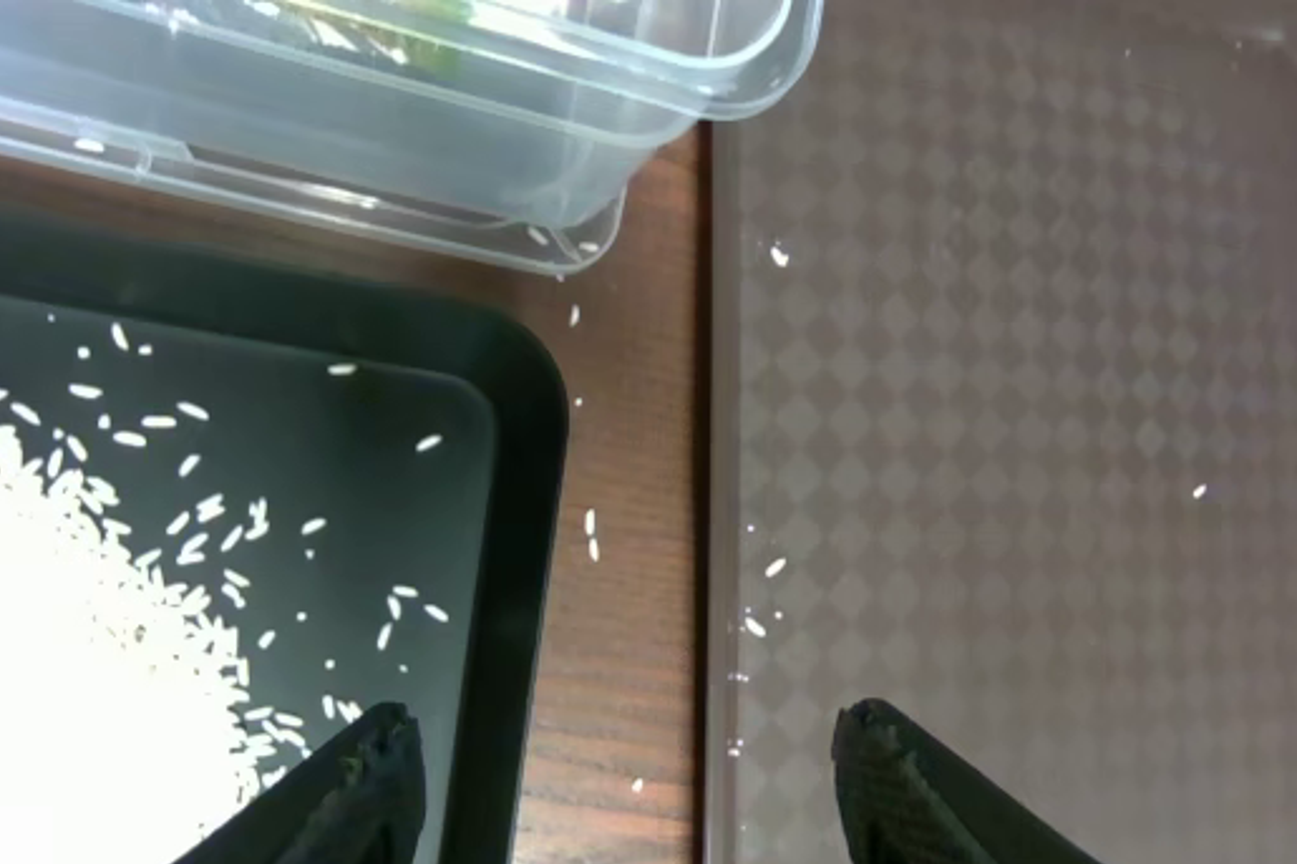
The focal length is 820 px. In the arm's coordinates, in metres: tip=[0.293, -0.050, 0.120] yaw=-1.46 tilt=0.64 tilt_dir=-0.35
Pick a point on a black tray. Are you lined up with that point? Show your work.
Black tray: pixel (21, 285)
Going straight down, the gripper lands at: (464, 631)
Gap right in the picture ≈ -0.106 m
Gap up in the picture ≈ 0.081 m
Picture right, in the arm's axes = (cos(yaw), sin(yaw)) = (cos(-1.46), sin(-1.46)) = (0.111, -0.994)
Picture up, in the arm's axes = (-sin(yaw), cos(yaw)) = (0.994, 0.111)
Move = gap right × picture right + gap up × picture up = -0.106 × (0.111, -0.994) + 0.081 × (0.994, 0.111) = (0.069, 0.114) m
Target = tip + move = (0.293, -0.050) + (0.069, 0.114) = (0.362, 0.064) m
Distance to move = √(0.069² + 0.114²) = 0.133 m
Lined up (within 0.02 m)? 0.133 ≥ 0.02, so no
